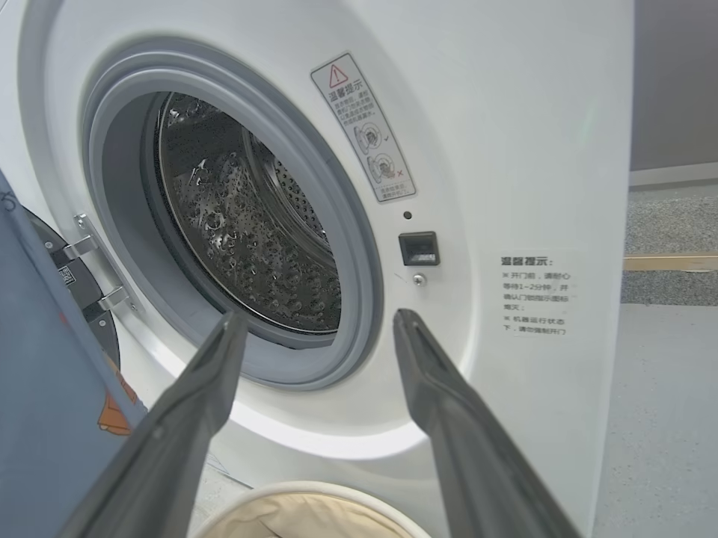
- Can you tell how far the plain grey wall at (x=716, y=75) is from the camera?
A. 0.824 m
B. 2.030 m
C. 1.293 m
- A
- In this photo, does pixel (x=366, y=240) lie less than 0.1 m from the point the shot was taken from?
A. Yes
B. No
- B
